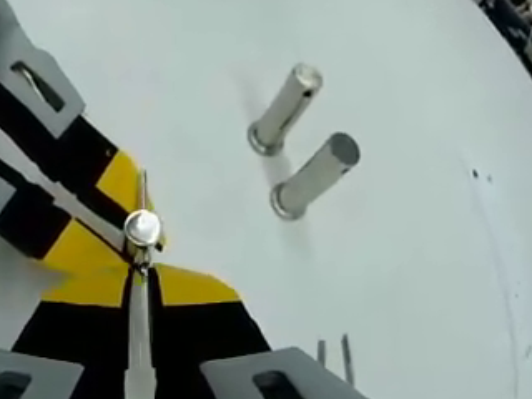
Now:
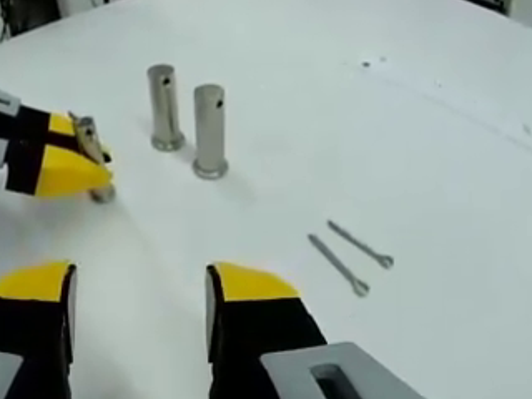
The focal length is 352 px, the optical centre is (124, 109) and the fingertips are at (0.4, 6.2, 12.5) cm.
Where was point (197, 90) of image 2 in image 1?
[336, 137]
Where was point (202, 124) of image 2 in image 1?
[314, 165]
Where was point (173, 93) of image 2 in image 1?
[305, 104]
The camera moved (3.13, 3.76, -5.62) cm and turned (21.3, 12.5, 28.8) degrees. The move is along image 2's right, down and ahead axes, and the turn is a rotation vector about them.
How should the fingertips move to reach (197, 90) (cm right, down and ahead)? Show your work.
Same point in image 1: (336, 137)
Lens distortion: too large to triangulate
Depth ≈ 21.6 cm
Right of the camera = (x - centre x) * depth / focal length = (197 - 124) * 21.6 / 352 = 4.5 cm
Down from the camera = (y - centre y) * depth / focal length = (90 - 109) * 21.6 / 352 = -1.2 cm
Offset = (right, down, depth) - fingertips = (4.5, -1.2, 21.6) - (0.4, 6.2, 12.5) = (4.1, -7.4, 9.1) cm
Between the fingers? no
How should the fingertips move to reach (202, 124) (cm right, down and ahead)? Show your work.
Same point in image 1: (314, 165)
Lens distortion: large, but it has little effect on this depth
Corrected for the turn = (314, 165) rotated by (-21.3, -12.5, -28.8) degrees = (272, 211)
Disparity in y = 211 - 124 = 87 px
Pixels from centre = 211 - 109 = 102 px
Depth = (focal length * move down - pixels from centre * move ahead) / disparity = (352 * 3.76 - 102 * (-5.62)) / 87 = (1323.52 - (-573.24)) / 87 = 1896.76 / 87 = 21.8 cm
Right of the camera = (x - centre x) * depth / focal length = (202 - 124) * 21.8 / 352 = 4.8 cm
Down from the camera = (y - centre y) * depth / focal length = (124 - 109) * 21.8 / 352 = 0.9 cm
Offset = (right, down, depth) - fingertips = (4.8, 0.9, 21.8) - (0.4, 6.2, 12.5) = (4.4, -5.3, 9.3) cm
Between the fingers? no
